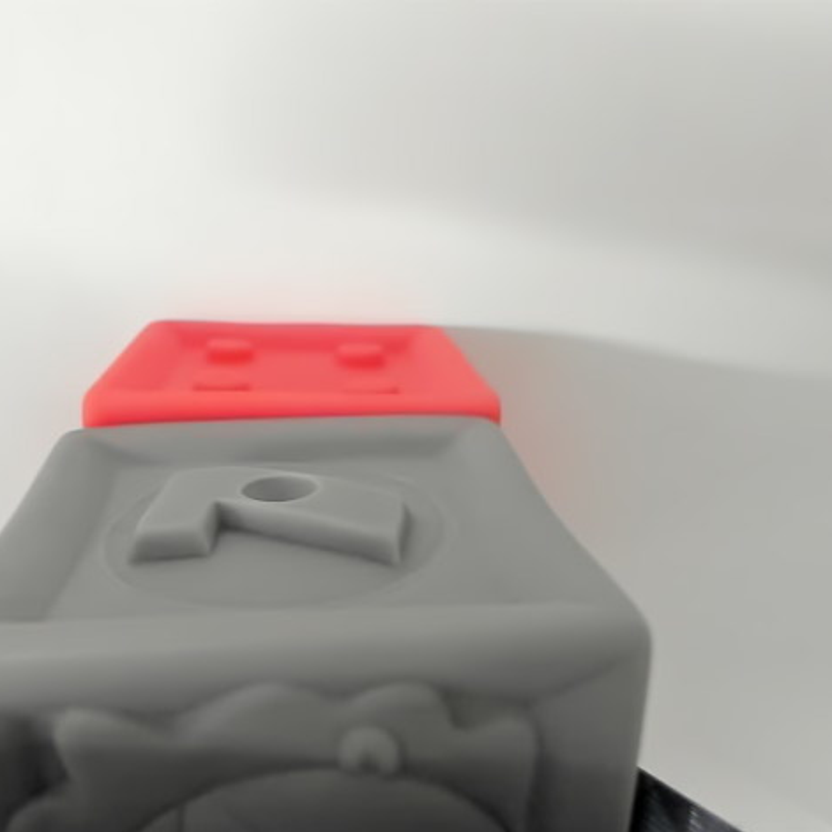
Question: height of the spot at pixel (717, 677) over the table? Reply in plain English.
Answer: The spot at pixel (717, 677) is 0 mm above the table.

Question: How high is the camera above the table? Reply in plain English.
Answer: The camera is 159 mm above the table.

